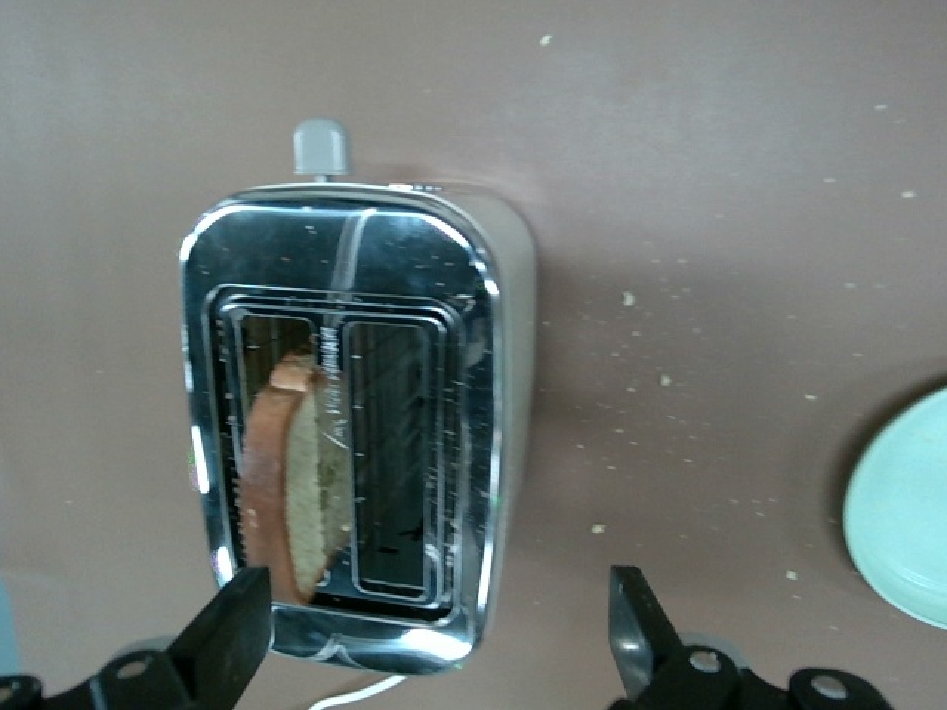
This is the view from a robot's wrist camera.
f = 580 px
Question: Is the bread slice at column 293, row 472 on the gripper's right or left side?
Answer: left

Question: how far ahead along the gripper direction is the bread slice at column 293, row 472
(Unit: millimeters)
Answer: 71 millimeters

